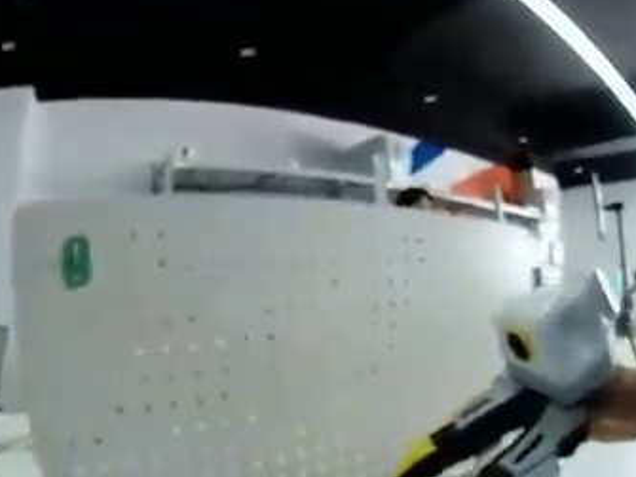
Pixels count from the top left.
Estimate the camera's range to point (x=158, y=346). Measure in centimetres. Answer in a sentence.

Point (x=158, y=346) has a depth from the camera of 33.4 cm.

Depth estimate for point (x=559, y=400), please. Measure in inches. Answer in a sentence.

Along the camera's viewing axis, point (x=559, y=400) is 8.3 in out.

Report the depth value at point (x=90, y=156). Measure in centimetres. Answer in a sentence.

From the lens, point (x=90, y=156) is about 249.8 cm away.

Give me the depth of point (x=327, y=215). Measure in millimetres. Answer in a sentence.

Relative to the camera, point (x=327, y=215) sits at a depth of 439 mm.

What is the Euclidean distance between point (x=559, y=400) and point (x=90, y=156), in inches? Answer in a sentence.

Point (x=559, y=400) and point (x=90, y=156) are 116.9 in apart.

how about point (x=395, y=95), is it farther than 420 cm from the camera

No.

